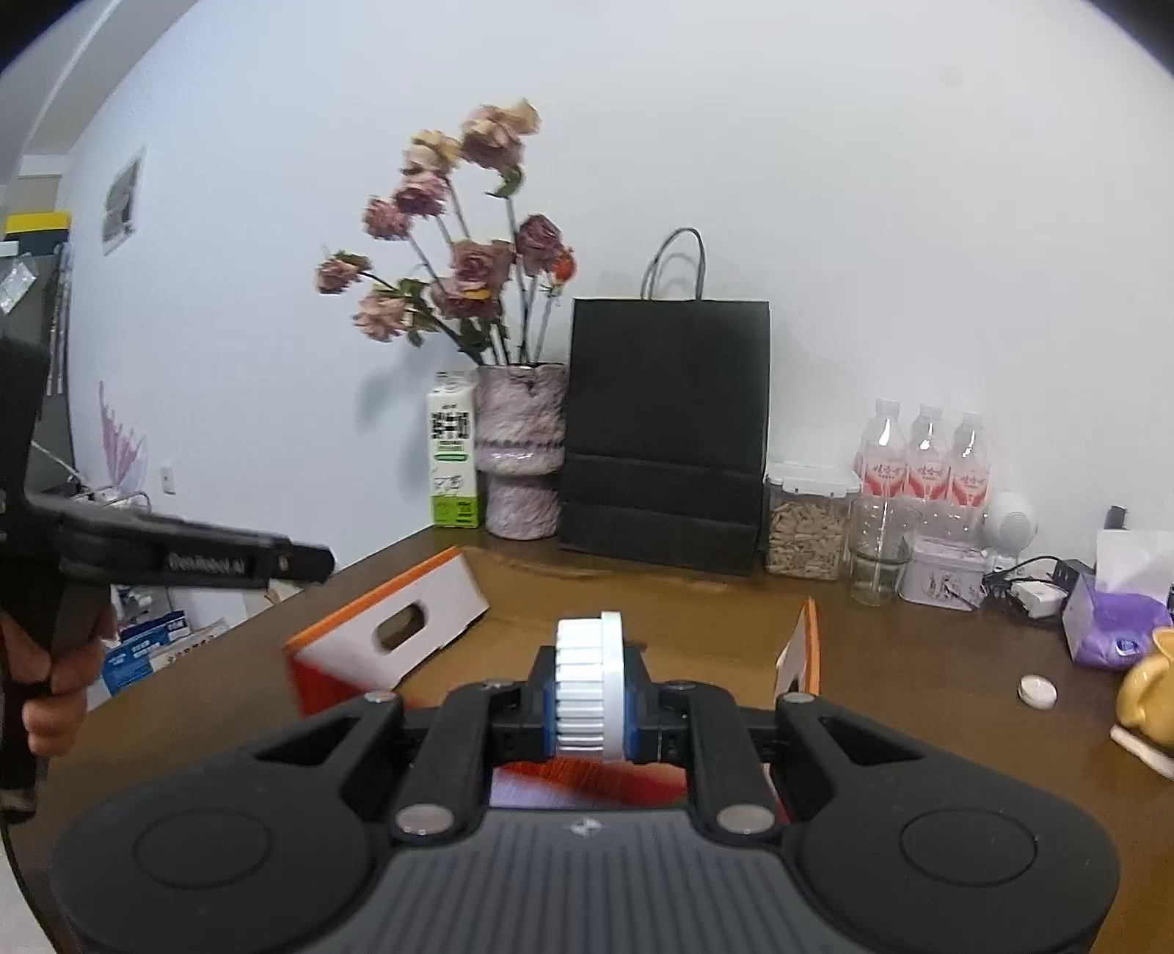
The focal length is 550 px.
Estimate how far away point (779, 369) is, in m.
0.680
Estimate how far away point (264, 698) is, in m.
0.379
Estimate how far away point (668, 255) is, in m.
0.686
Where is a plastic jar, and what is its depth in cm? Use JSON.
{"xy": [808, 498], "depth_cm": 60.7}
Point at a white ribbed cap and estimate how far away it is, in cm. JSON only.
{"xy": [588, 647], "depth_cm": 11.1}
